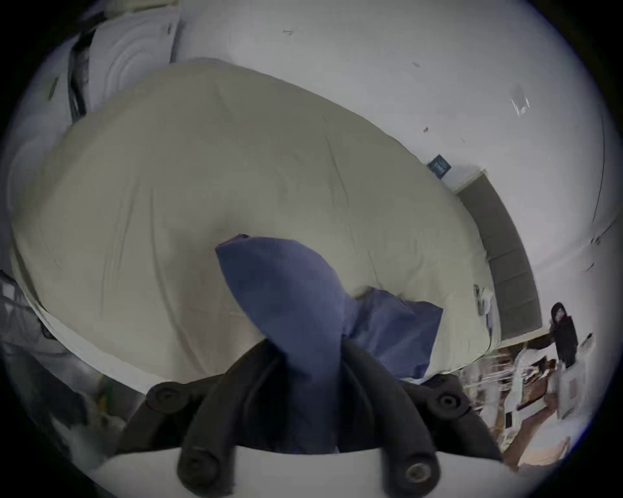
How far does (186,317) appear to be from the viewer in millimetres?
183

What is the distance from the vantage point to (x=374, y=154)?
23.56 inches

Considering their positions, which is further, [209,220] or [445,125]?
[445,125]

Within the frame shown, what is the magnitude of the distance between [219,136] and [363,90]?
897 mm

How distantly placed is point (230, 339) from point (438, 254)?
2.016ft

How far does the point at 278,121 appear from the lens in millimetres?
423

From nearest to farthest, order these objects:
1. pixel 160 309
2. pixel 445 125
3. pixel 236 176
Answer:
pixel 160 309 < pixel 236 176 < pixel 445 125

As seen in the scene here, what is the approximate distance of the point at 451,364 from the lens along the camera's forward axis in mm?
371

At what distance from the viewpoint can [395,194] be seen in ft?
1.708

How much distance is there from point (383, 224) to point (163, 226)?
0.442m

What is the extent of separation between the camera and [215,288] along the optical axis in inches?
8.42

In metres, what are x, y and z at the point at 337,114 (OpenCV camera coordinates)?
(0.110, -0.579, 0.648)

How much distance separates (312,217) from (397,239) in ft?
0.773

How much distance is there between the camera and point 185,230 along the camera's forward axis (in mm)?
221

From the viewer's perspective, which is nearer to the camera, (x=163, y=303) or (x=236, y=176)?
(x=163, y=303)

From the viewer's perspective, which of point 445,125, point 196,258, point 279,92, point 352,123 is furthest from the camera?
point 445,125

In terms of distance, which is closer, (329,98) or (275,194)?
(275,194)

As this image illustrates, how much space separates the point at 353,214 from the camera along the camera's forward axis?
1.261 feet

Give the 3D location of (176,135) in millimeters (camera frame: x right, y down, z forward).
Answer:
(-280, -237, 264)

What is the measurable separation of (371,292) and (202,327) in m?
0.275

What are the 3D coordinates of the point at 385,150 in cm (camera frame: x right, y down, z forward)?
(31.9, -43.1, 68.7)

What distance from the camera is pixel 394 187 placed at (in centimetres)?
54.3

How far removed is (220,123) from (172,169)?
182mm
